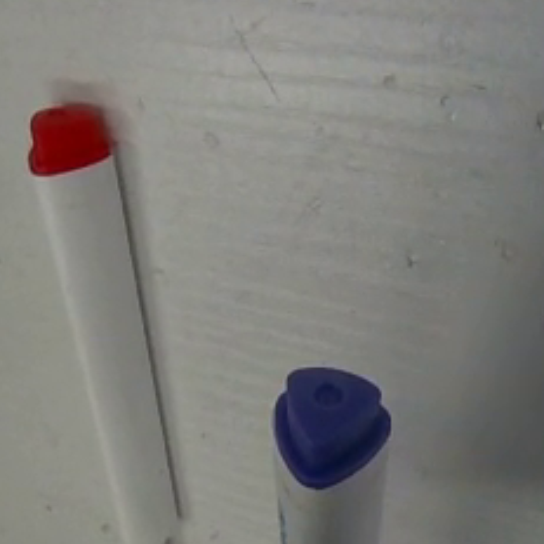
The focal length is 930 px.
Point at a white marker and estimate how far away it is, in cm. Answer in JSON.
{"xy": [71, 163], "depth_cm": 14.0}
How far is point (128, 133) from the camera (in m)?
0.14
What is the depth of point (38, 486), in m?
0.22
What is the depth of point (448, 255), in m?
0.13
